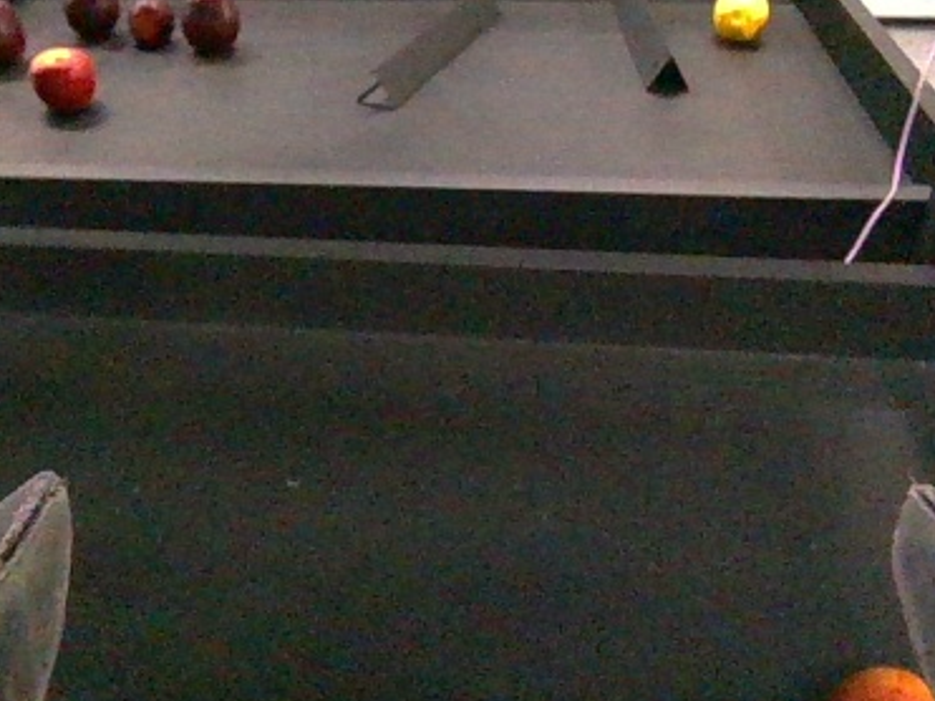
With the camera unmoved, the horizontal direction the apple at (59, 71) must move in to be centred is right.
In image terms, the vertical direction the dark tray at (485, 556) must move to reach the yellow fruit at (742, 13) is up.
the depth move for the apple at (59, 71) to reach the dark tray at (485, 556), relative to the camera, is closer
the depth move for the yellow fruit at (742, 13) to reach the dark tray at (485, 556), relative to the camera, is closer
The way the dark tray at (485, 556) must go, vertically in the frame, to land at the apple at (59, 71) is up.
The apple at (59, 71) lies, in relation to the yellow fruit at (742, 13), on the left side of it in the image.
